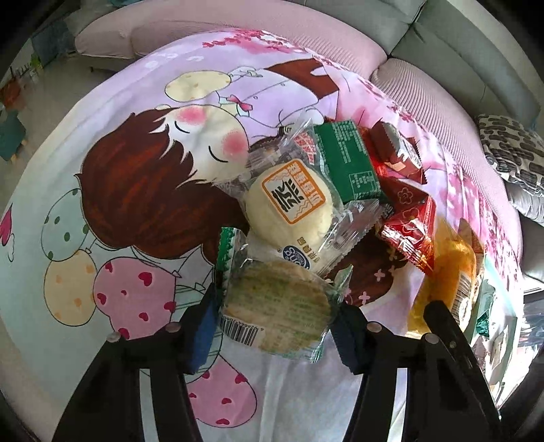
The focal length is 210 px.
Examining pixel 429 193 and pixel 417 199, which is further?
pixel 429 193

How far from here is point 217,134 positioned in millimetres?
154

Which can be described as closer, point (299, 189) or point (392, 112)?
point (299, 189)

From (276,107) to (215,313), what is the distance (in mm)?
179

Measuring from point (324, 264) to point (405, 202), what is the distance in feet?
0.249

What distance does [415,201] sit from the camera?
120 mm

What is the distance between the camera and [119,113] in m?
0.138

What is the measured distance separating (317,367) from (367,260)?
91mm

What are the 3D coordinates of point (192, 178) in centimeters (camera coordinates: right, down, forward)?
(-5.7, -4.0, 14.1)

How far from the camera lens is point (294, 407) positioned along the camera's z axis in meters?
0.111

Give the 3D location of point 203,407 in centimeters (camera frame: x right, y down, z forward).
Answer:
(-4.6, 11.6, 9.8)

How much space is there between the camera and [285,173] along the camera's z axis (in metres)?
0.109

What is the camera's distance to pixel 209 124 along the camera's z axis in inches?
6.05

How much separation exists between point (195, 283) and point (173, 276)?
15 mm

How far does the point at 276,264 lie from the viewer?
3.53 inches

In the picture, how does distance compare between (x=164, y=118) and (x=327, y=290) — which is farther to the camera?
(x=164, y=118)

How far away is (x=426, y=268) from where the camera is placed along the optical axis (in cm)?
11.9

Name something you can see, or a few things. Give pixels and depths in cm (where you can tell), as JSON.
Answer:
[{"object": "cartoon-printed cloth", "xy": [101, 190], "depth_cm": 11.8}, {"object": "green packet", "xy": [346, 163], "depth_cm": 14.2}, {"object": "pale bun", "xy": [289, 207], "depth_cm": 10.9}, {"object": "clear green-edged wrapper", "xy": [275, 309]}]
